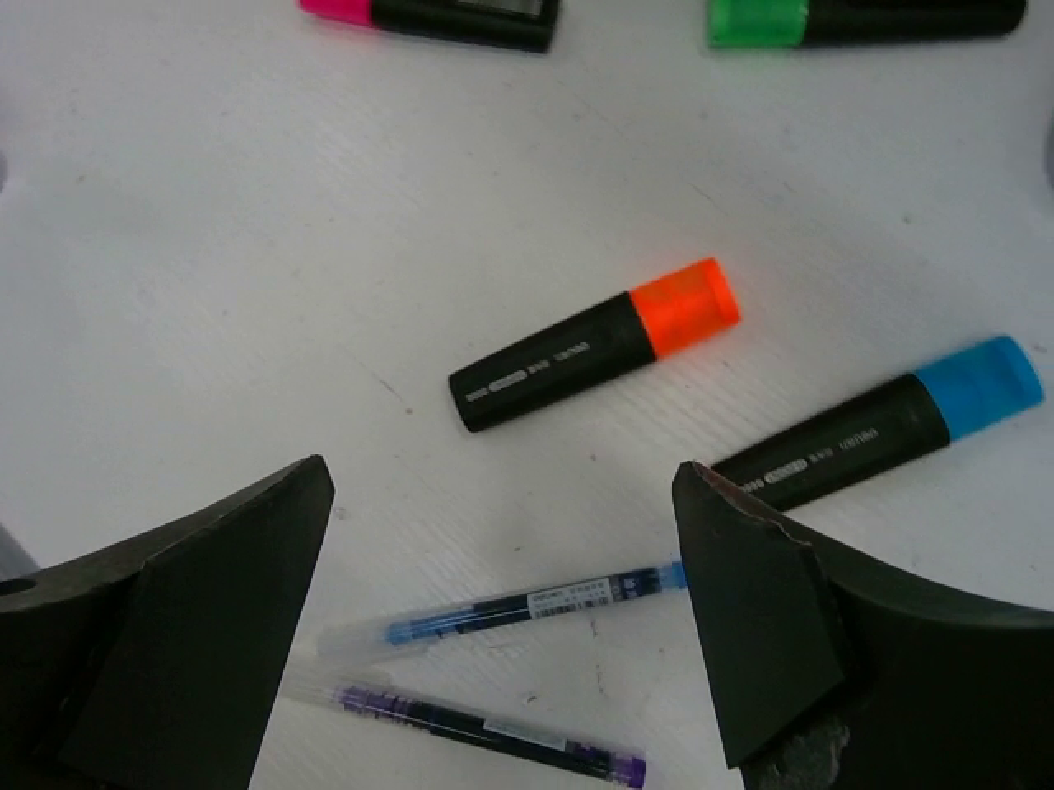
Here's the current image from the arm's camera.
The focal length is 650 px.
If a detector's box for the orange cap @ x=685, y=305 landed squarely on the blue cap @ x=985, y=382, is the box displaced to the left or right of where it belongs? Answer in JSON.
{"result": "right"}

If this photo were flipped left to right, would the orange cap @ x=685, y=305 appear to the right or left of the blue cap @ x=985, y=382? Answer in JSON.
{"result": "right"}

